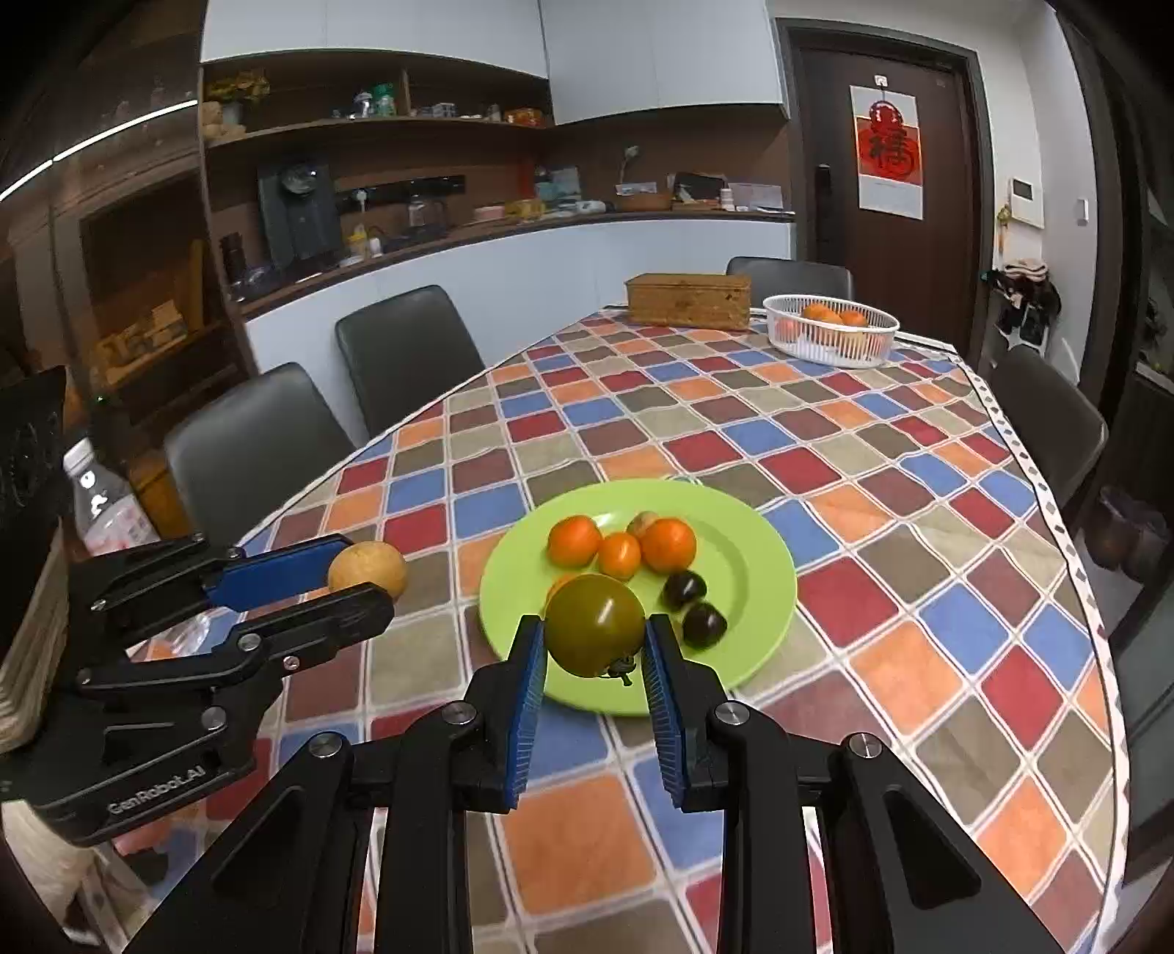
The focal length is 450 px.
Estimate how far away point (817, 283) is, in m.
0.999
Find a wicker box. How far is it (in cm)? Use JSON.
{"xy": [658, 299], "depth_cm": 85.9}
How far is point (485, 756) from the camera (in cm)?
7.2
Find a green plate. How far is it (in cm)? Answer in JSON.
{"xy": [743, 558], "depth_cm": 31.5}
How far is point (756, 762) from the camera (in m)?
0.064
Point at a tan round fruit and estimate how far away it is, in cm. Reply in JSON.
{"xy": [368, 561], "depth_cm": 13.9}
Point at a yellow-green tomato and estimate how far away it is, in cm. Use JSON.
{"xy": [593, 627], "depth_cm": 11.2}
